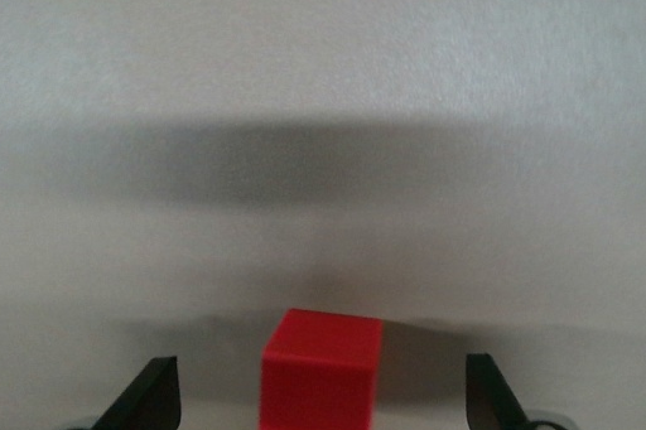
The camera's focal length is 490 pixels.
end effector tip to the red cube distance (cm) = 2.2
